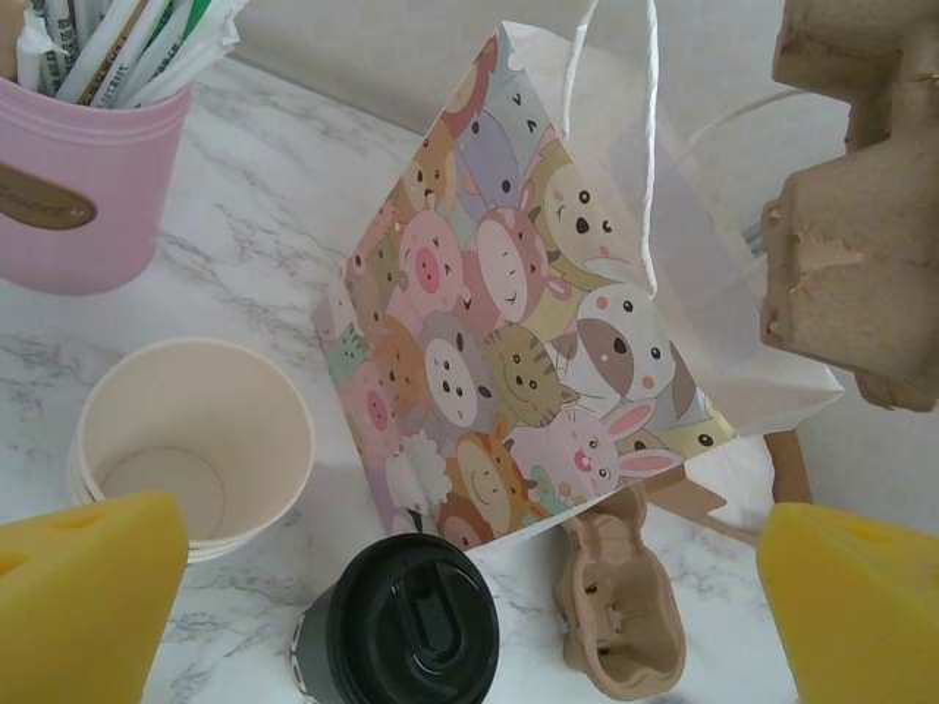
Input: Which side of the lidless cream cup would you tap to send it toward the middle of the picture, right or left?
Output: left
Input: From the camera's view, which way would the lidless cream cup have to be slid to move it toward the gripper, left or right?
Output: right
